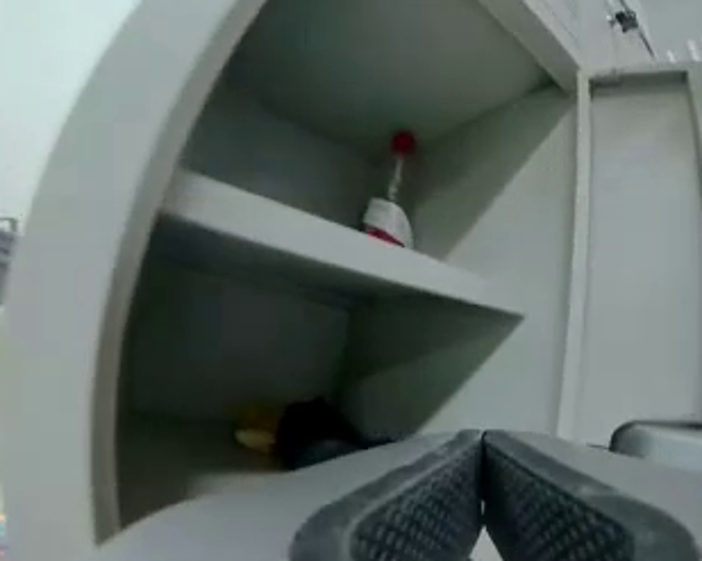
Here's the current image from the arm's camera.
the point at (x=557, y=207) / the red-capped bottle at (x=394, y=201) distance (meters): 0.240
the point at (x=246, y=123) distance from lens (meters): 0.496
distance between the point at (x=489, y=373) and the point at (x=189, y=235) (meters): 0.253
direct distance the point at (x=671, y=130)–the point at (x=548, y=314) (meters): 0.188
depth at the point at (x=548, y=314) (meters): 0.241
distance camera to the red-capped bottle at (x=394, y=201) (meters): 0.455
